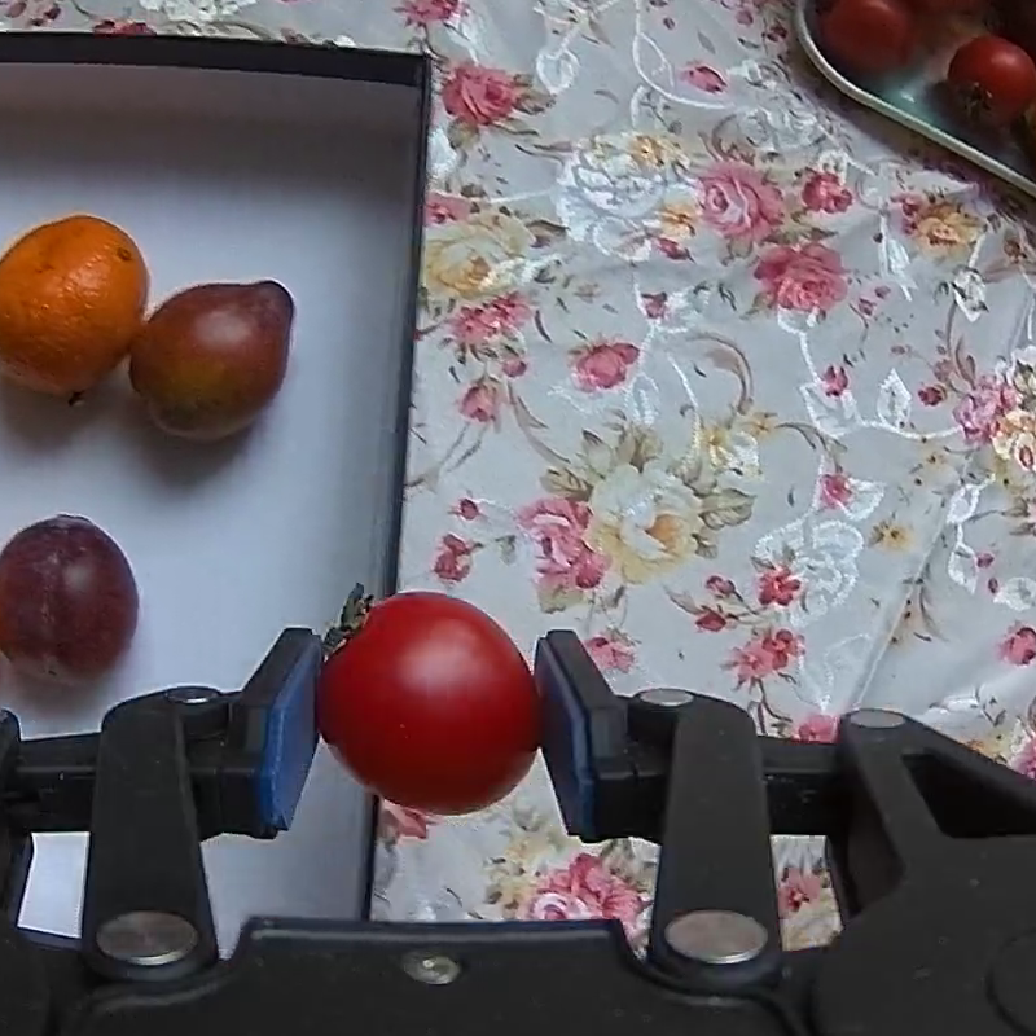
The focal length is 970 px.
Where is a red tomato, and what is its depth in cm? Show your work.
Pixel: (429, 707)
Edge pixels: (351, 635), (517, 780)
Apparent span = √((517 - 351)² + (780 - 635)²) = 220 px
Real span ≈ 3.3 cm
Depth = focal length × real span / apparent span = 970 × 3.3 / 220 = 14.6 cm
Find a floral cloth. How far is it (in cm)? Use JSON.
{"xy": [782, 409], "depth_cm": 25.4}
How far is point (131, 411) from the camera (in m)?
0.233
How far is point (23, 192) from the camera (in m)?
0.243
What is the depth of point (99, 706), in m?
0.216
